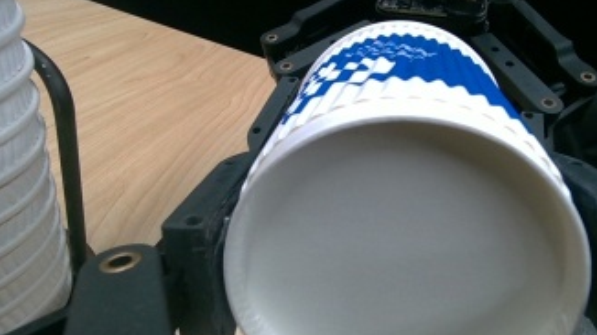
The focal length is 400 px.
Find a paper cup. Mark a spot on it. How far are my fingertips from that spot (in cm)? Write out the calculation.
Where the fingertips would meet: at (389, 180), depth ≈ 11.4 cm
Paper cup: at (407, 253), depth ≈ 7.0 cm
Ahead = object depth - fingertip depth = 7.0 - 11.4 = -4.4 cm
Right of the fingertips ≈ 0.0 cm
Down from the fingertips ≈ 1.0 cm
Distance = sqrt(ahead^2 + right^2 + down^2) = sqrt((-4.4)^2 + 0.0^2 + 1.0^2) = 4.5 cm
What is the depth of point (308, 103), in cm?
7.2
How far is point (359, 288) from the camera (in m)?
0.07
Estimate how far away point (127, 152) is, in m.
0.30
